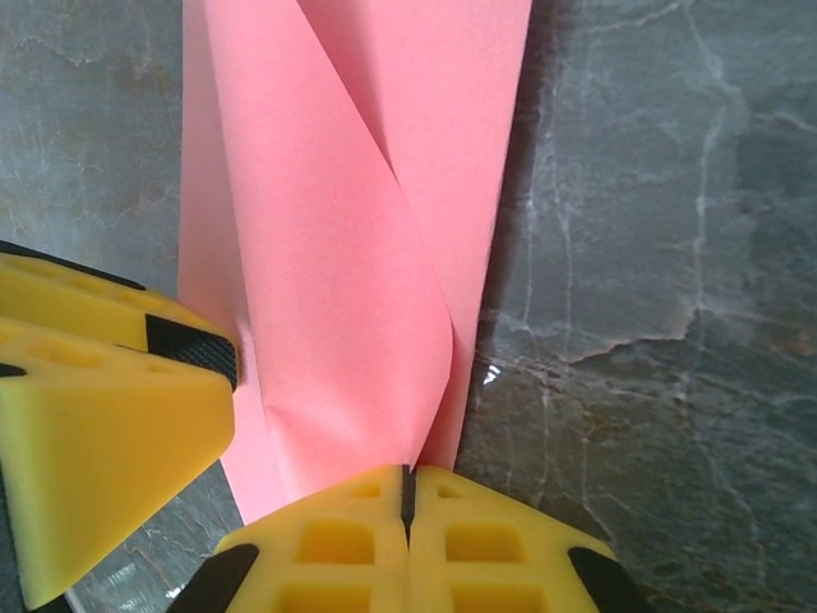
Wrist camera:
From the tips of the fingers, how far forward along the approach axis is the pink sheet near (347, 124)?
About 2.3 cm.

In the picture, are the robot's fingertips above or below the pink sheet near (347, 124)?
Below.

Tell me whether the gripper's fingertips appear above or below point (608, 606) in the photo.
Above.

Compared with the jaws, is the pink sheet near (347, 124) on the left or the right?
Left.

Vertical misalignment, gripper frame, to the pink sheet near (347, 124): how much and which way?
Up: 6.2 cm.

